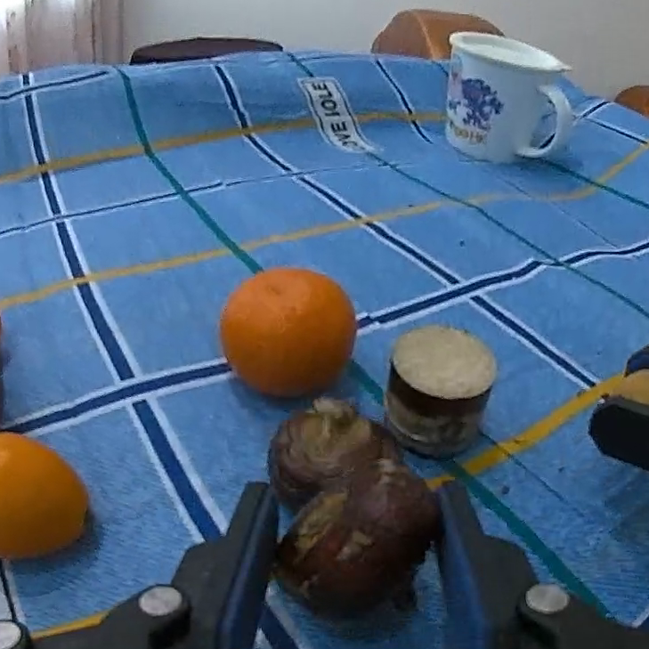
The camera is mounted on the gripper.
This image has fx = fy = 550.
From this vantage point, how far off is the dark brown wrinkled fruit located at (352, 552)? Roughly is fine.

4 inches

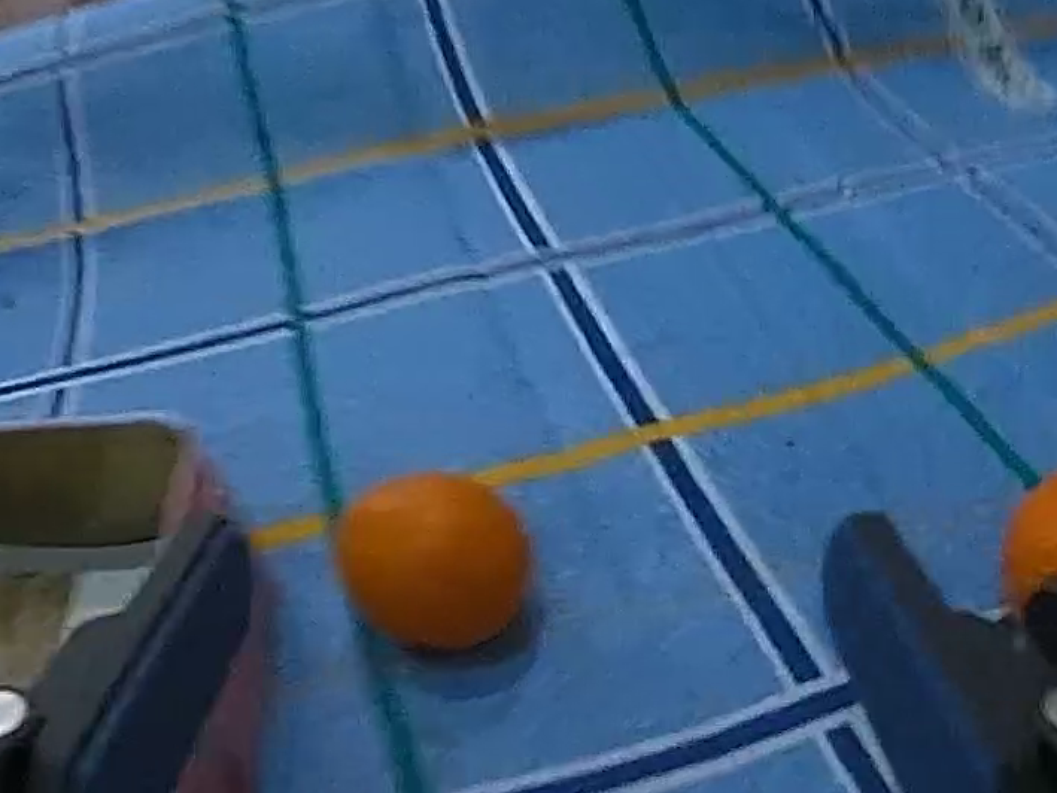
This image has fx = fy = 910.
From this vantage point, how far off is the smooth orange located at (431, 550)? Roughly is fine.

7 inches

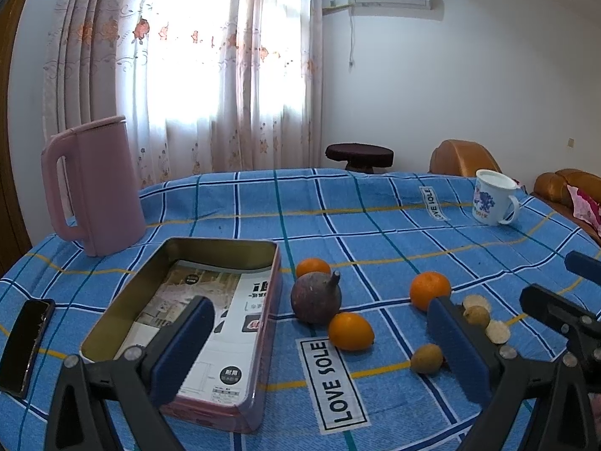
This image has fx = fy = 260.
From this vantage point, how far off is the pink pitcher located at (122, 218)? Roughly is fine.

13 inches

